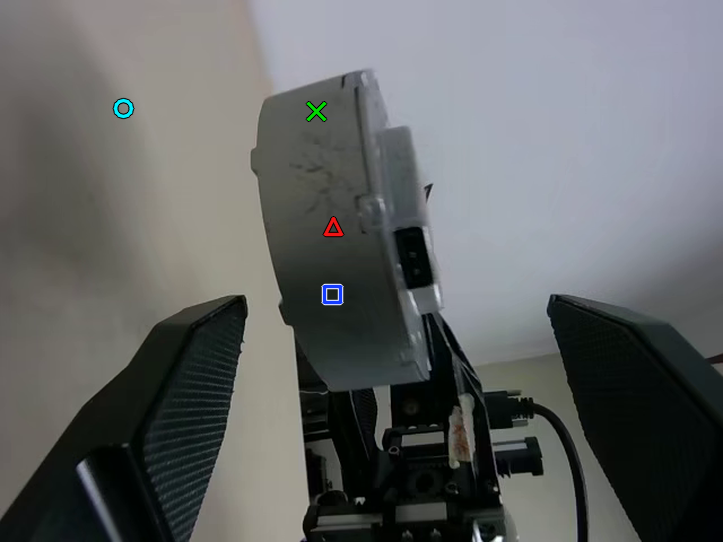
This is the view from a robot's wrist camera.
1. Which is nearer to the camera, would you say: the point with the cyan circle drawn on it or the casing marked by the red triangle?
casing marked by the red triangle
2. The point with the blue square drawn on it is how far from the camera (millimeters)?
88
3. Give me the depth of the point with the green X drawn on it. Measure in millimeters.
89
